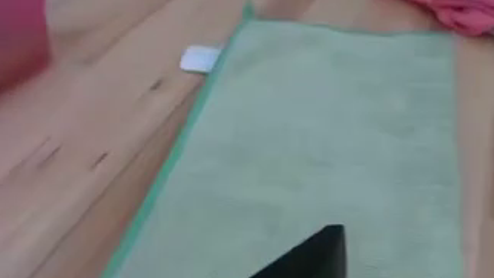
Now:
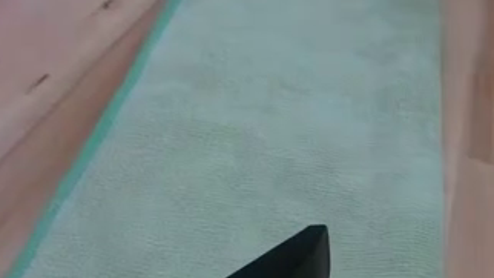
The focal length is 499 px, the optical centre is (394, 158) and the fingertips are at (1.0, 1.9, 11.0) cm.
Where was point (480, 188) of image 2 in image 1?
out of view
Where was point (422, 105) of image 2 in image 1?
[440, 178]
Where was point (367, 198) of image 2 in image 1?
[390, 269]
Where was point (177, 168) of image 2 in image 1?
[214, 242]
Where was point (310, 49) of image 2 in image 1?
[334, 125]
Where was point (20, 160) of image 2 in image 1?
[82, 235]
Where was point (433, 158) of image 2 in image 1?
[452, 229]
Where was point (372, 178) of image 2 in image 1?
[394, 249]
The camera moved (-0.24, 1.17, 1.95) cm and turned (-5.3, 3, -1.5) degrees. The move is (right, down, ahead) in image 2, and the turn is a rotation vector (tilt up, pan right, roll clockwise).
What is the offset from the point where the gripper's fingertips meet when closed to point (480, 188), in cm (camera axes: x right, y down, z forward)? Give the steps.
Match in image 1: out of view, so can't triangulate
Estimated depth ≈ 28.0 cm
Right of the camera = (x - centre x) · depth / focal length = (480 - 394) · 28.0 / 499 = 4.8 cm
Down from the camera = (y - centre y) · depth / focal length = (188 - 158) · 28.0 / 499 = 1.7 cm
From the fingertips = (right, down, depth) - fingertips = (4.8, 1.7, 28.0) - (1.0, 1.9, 11.0) = (3.8, -0.2, 17.0) cm
Would the fingertips close on that exact spot? no
